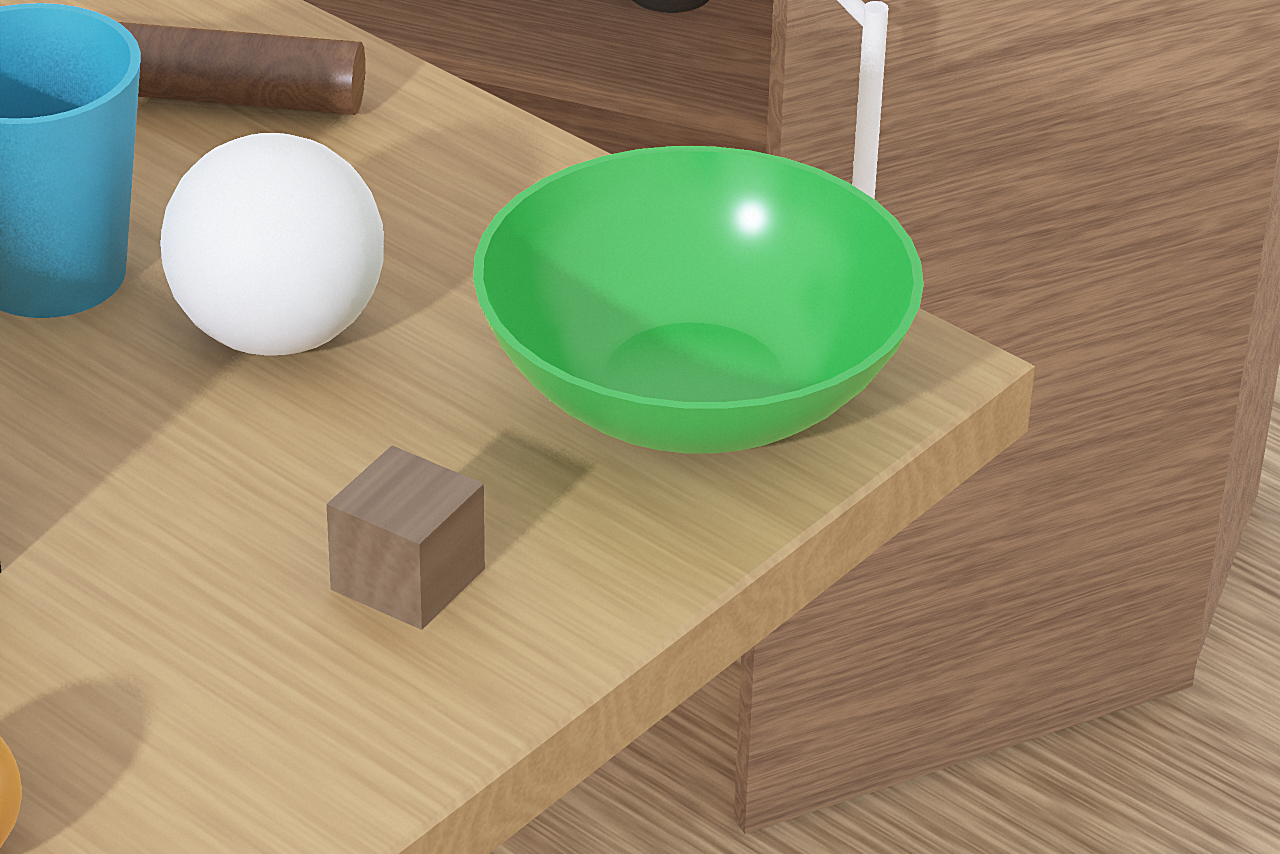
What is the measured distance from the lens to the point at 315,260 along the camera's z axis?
3.343 ft

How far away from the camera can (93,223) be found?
105.5cm

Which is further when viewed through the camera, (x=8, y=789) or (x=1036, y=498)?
(x=1036, y=498)

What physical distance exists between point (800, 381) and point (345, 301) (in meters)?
0.141

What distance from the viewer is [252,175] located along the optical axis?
1020 mm

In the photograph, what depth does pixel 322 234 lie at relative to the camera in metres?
1.019

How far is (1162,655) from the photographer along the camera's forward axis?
1.960 meters

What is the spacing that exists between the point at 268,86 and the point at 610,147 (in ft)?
3.306

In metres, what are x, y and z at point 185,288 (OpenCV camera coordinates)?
(-0.137, -0.042, 1.029)

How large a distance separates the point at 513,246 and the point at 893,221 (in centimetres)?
11.7

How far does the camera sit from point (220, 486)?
39.76 inches

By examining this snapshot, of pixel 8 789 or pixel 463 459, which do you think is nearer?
pixel 8 789

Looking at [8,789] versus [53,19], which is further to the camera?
[53,19]

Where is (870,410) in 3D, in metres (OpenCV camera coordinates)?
(0.070, -0.005, 1.044)

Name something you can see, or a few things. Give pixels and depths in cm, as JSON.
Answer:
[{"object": "ball", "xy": [272, 244], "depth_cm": 101.4}, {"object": "block", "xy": [406, 536], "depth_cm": 94.4}]

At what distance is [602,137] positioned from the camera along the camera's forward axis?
215.2cm

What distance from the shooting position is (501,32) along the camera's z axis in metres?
1.946

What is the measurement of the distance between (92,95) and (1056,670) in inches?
38.18
